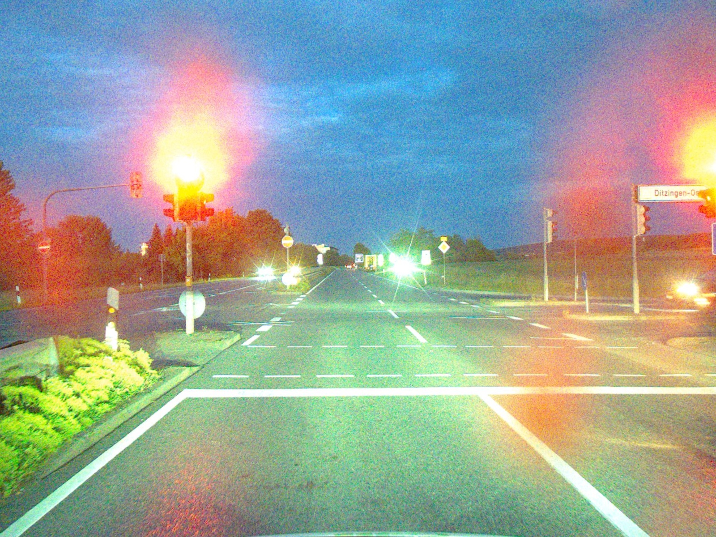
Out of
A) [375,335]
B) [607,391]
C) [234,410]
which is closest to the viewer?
[234,410]

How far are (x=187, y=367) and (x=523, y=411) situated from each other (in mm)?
4722

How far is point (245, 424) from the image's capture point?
7.02 meters

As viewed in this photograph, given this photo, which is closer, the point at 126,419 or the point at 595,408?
the point at 126,419

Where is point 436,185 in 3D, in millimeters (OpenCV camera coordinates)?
(5399, -5440, 49645)

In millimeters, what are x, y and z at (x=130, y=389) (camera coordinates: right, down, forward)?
(-2332, 1187, 7399)

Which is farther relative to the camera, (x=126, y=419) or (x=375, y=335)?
(x=375, y=335)

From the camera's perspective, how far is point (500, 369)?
1068 cm

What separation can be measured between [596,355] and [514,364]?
80.7 inches

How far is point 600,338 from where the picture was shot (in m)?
15.7

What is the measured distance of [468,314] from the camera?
2333 cm

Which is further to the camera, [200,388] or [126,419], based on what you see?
[200,388]

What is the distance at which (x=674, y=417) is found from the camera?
7251 mm

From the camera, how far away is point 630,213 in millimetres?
22118

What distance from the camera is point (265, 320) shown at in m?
20.2

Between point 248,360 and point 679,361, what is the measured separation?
7009 millimetres

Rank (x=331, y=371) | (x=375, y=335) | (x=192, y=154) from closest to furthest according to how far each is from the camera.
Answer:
1. (x=331, y=371)
2. (x=192, y=154)
3. (x=375, y=335)

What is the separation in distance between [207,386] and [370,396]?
2123mm

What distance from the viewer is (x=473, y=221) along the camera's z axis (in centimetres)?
4959

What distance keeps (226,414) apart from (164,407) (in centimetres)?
78

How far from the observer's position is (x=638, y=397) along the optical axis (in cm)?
844

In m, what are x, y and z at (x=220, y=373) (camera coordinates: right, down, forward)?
(-1.92, 1.41, 10.12)

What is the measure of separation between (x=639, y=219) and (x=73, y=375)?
18.8 meters
